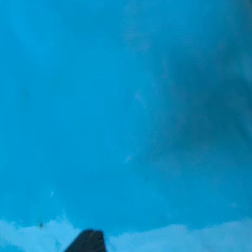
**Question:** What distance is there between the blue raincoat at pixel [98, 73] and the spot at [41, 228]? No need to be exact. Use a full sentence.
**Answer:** Taking depth into account, the blue raincoat at pixel [98, 73] and the spot at [41, 228] are 8cm apart.

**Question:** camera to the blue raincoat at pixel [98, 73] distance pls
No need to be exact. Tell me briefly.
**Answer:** The depth of the blue raincoat at pixel [98, 73] is 13cm.

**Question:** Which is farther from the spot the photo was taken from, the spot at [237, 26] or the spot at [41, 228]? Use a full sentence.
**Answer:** Of the spot at [237, 26] and the spot at [41, 228], the camera is farther from the spot at [41, 228].

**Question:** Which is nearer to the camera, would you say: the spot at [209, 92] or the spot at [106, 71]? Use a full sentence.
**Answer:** The nearer to the camera, of the spot at [209, 92] and the spot at [106, 71], is the spot at [209, 92].

